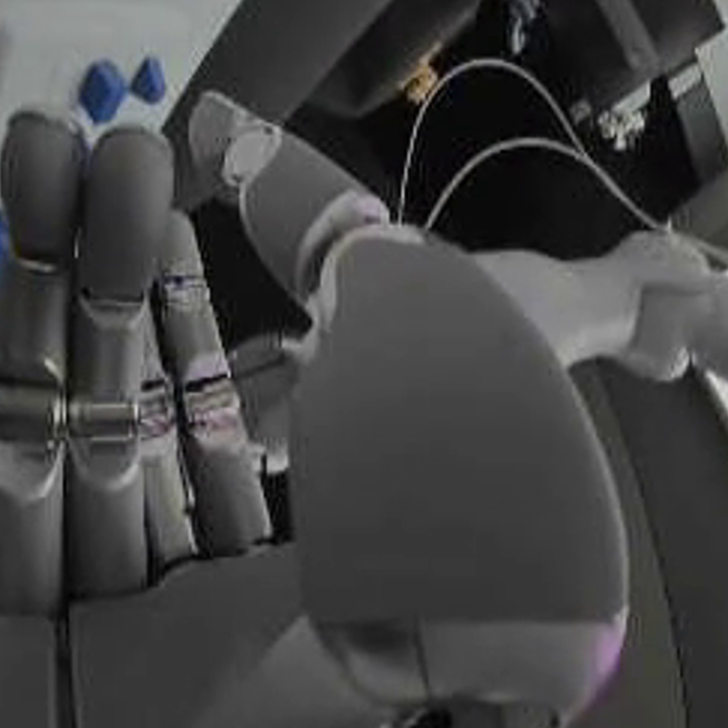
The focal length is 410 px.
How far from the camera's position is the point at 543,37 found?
0.976m

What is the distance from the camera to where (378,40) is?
1138 millimetres

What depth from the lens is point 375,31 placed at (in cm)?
111.6

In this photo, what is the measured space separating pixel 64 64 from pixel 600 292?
16.95 inches

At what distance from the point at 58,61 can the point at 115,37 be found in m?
0.032

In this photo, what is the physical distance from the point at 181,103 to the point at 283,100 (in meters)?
0.281

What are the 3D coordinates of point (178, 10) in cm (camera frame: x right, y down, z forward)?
(-9.3, -15.2, 16.4)

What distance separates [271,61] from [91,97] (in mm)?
265

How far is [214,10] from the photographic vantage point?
195 mm

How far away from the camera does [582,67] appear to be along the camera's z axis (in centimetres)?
94.7

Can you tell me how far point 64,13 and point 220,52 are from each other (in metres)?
0.173

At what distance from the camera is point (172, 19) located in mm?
165

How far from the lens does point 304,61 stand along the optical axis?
0.447m

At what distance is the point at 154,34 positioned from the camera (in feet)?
0.534

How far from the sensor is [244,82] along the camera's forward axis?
1.132ft

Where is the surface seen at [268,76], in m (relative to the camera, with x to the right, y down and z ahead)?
(-0.097, -0.255, 0.388)

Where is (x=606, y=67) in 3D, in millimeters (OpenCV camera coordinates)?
(691, -604, 890)
